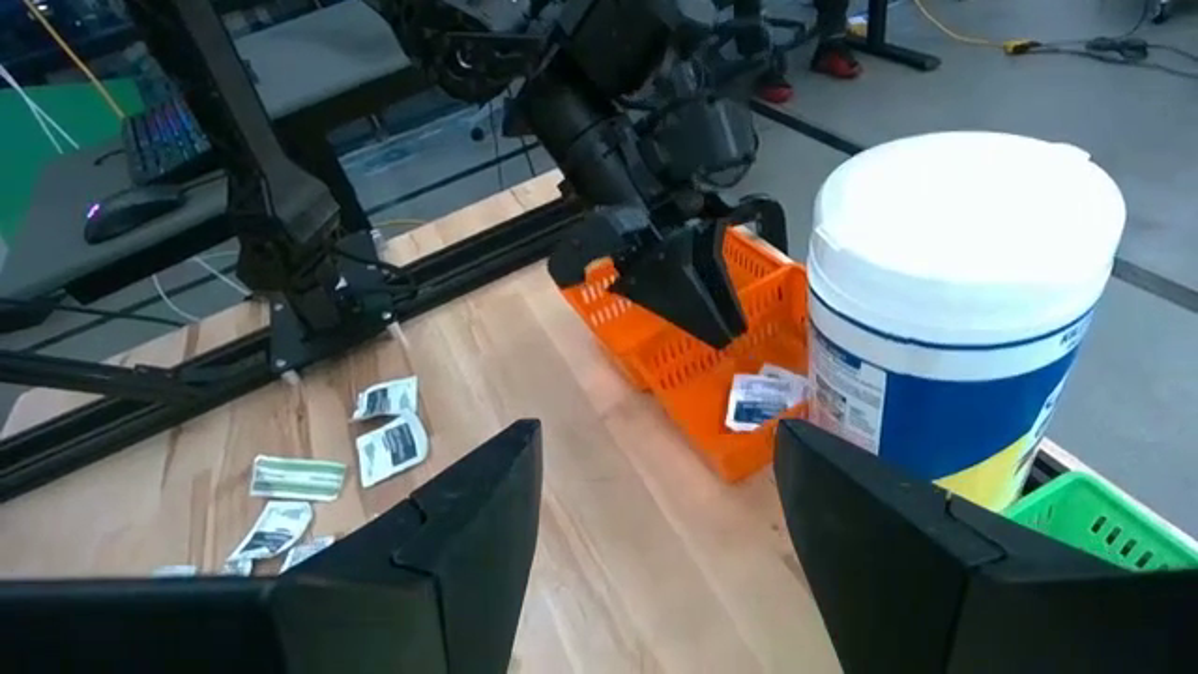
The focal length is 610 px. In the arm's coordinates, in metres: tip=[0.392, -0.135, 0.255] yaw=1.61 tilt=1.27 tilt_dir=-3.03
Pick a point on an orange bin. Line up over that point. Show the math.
Orange bin: pixel (671, 366)
Where the gripper would land: below the image
Error right in the image ≈ -0.018 m
Error up in the image ≈ 0.267 m
Image right, in the arm's axes = (cos(yaw), sin(yaw)) = (cos(1.61), sin(1.61)) = (-0.039, 0.999)
Image up, in the arm's axes = (-sin(yaw), cos(yaw)) = (-0.999, -0.039)
Move = error right · image right + error up · image up = -0.018 · (-0.039, 0.999) + 0.267 · (-0.999, -0.039) = (-0.266, -0.028) m
Target = tip + move = (0.392, -0.135) + (-0.266, -0.028) = (0.126, -0.163) m
Length of the move = √((-0.266)² + (-0.028)²) = 0.267 m
Lined up before moving (within 0.02 m)? 0.267 ≥ 0.02, so no
